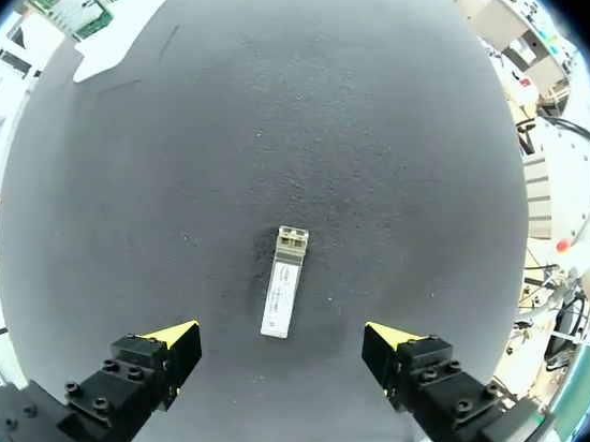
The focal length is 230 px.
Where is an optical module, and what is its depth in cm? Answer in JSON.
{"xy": [284, 283], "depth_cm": 10.7}
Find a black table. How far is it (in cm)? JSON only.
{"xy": [355, 142], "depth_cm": 10.8}
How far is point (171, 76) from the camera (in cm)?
11.1
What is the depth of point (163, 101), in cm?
11.2
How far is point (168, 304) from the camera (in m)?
0.112
